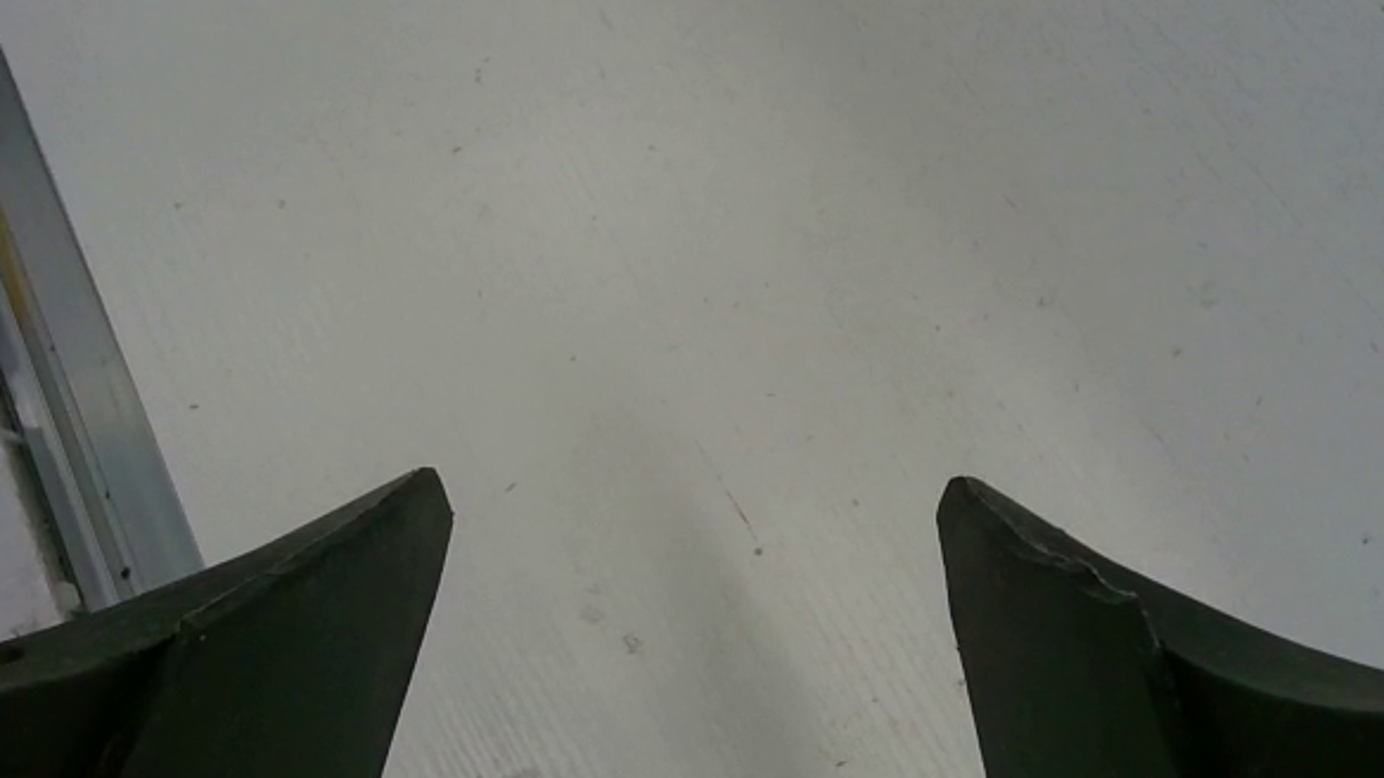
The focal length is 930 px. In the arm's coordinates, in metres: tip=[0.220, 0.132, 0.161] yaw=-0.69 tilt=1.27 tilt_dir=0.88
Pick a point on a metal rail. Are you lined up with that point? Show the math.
Metal rail: at (55, 406)
Spot straight below the gripper: (701, 626)
Gap right in the picture ≈ -0.221 m
Gap up in the picture ≈ 0.069 m
Picture right, in the arm's axes = (cos(yaw), sin(yaw)) = (cos(-0.69), sin(-0.69)) = (0.771, -0.637)
Picture up, in the arm's axes = (-sin(yaw), cos(yaw)) = (0.637, 0.771)
Move = gap right * picture right + gap up * picture up = -0.221 * (0.771, -0.637) + 0.069 * (0.637, 0.771) = (-0.126, 0.194) m
Goal = tip + move = (0.220, 0.132) + (-0.126, 0.194) = (0.094, 0.326) m
Length of the move = sqrt((-0.126)^2 + 0.194^2) = 0.231 m
Lined up (within 0.02 m)? 0.231 >= 0.02, so no
